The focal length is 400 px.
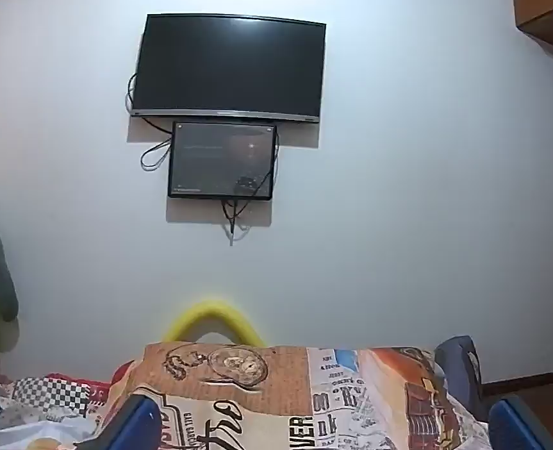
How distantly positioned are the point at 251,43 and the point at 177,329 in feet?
3.828

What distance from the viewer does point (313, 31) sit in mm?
1487

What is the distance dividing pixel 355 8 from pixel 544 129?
46.10 inches

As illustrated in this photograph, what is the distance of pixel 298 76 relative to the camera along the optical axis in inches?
58.66

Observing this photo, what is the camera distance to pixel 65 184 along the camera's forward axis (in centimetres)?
145.7

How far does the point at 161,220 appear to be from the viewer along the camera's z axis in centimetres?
152.2

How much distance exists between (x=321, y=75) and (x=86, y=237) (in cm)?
113.7

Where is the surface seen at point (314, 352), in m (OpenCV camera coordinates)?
(0.086, 0.298, 0.885)

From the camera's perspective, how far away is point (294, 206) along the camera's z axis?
5.199 feet

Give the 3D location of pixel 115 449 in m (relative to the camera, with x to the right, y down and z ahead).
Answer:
(-0.043, 0.054, 0.082)

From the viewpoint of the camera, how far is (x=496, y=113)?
1682 millimetres

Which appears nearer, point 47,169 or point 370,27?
point 47,169

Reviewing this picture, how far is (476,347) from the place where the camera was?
5.734 feet

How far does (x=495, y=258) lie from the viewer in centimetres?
172.6

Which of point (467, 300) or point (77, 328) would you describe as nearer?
point (77, 328)

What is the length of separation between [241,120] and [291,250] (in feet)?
1.828

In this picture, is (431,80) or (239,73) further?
(431,80)

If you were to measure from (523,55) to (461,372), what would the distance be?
1.686 metres

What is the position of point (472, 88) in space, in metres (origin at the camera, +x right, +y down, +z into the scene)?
(0.913, -0.697, 1.660)

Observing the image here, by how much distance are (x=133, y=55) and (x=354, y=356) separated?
142.5cm

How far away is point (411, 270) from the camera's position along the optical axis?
166.6 centimetres
